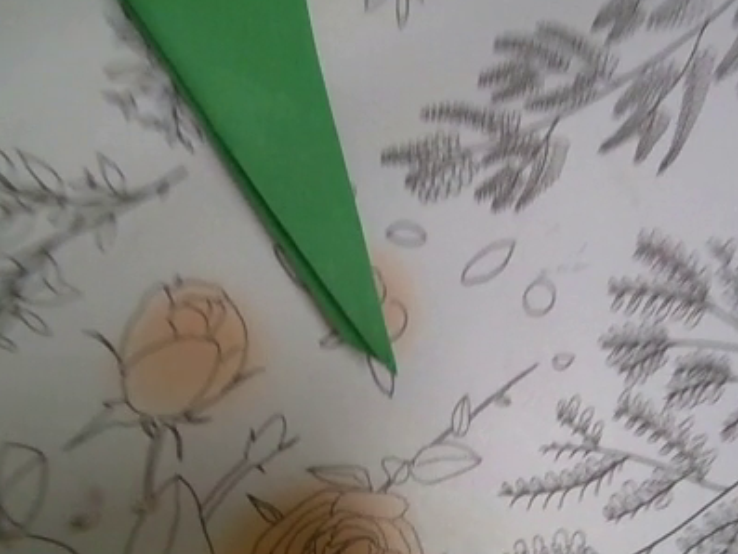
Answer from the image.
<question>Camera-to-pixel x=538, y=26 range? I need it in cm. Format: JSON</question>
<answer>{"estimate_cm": 12.5}</answer>
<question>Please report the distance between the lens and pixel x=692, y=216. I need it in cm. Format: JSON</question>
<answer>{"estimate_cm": 13.4}</answer>
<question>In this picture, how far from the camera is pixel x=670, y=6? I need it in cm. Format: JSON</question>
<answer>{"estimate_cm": 13.6}</answer>
